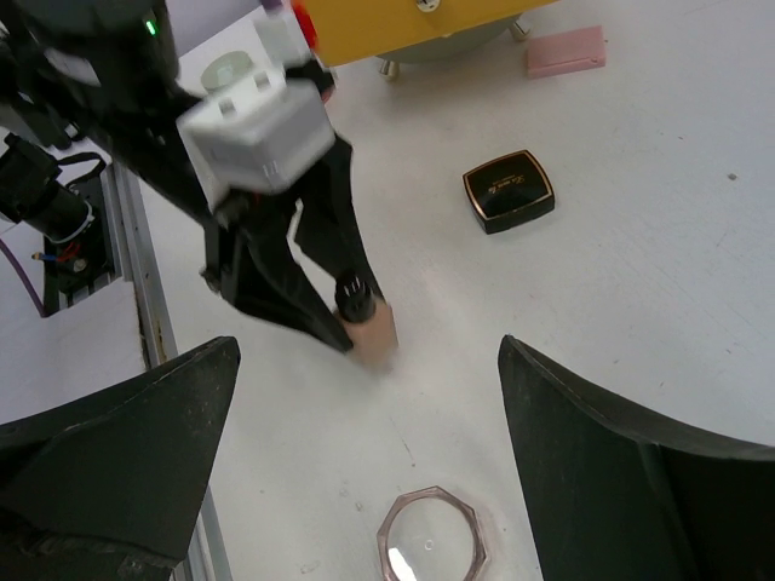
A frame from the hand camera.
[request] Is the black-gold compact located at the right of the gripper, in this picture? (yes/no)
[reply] Yes
